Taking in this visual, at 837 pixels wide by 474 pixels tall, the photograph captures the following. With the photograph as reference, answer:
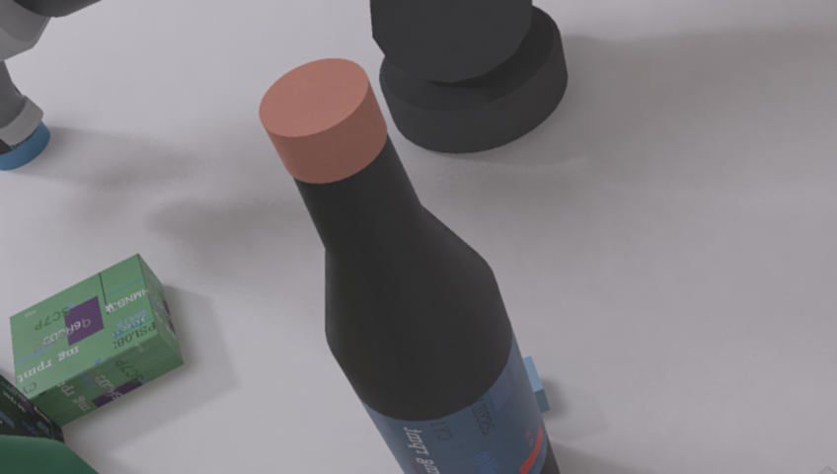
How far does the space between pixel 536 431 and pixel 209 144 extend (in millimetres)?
359

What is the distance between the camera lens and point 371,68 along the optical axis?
24.69 inches

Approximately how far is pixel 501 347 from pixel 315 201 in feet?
0.292

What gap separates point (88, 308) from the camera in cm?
50.2

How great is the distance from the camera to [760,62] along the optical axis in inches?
20.86

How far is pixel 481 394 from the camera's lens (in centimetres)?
29.9

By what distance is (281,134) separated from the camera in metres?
0.228

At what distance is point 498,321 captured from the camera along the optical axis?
294 millimetres

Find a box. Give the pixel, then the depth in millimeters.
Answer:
(94, 341), 485 millimeters

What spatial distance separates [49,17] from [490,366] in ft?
1.023

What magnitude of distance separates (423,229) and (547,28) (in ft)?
1.033

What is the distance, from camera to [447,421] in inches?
11.82

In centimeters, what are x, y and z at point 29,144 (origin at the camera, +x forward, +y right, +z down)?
(65.8, -28.2, -6.7)

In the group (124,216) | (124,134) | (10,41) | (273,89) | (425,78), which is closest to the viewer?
(273,89)

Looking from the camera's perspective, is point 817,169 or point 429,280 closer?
point 429,280

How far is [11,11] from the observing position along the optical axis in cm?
44.0

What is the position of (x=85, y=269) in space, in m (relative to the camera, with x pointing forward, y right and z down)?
(0.571, -0.209, 0.020)

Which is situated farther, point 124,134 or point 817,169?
point 124,134
